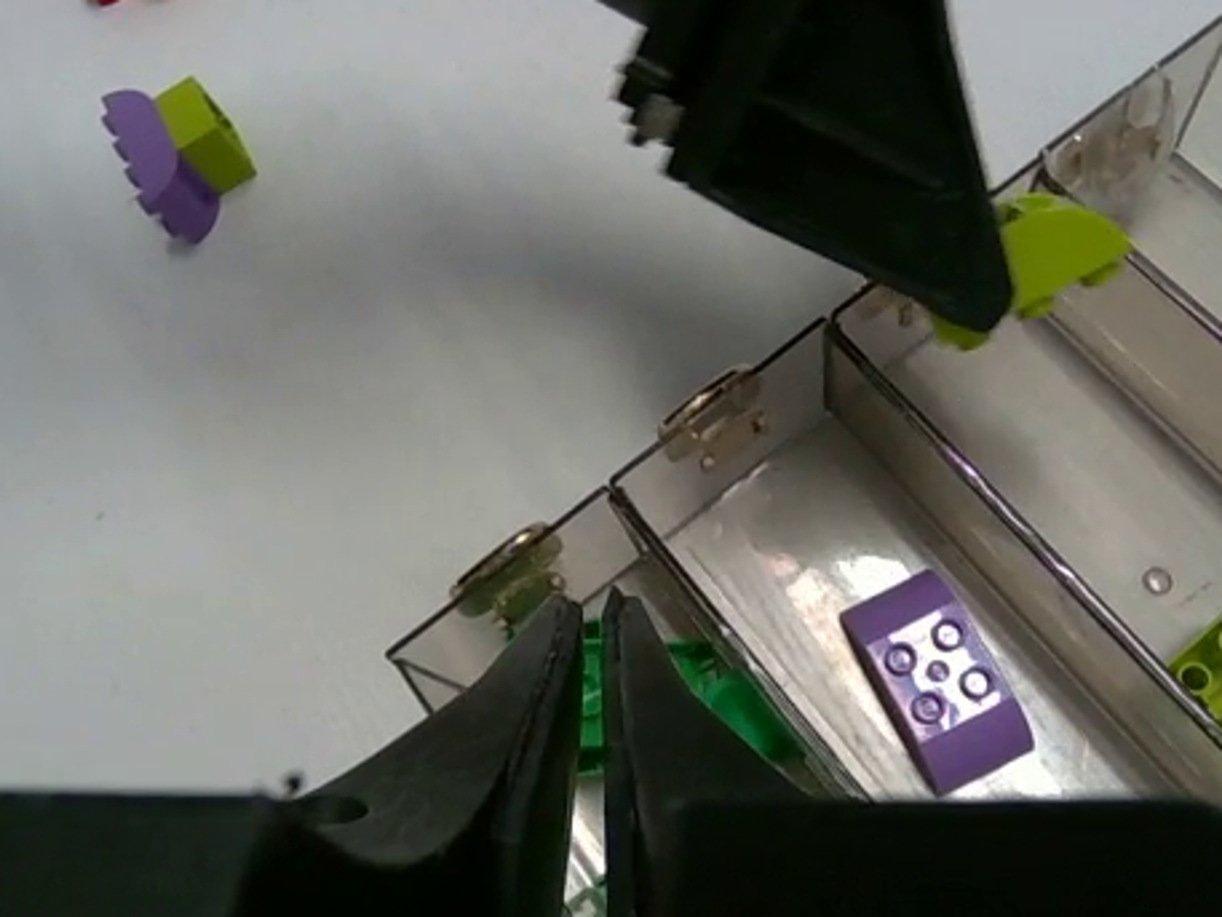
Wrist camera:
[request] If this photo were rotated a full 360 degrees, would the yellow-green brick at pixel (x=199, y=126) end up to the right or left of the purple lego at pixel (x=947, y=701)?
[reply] Left.
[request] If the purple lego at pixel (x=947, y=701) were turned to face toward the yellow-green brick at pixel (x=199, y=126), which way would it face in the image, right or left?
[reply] Left.
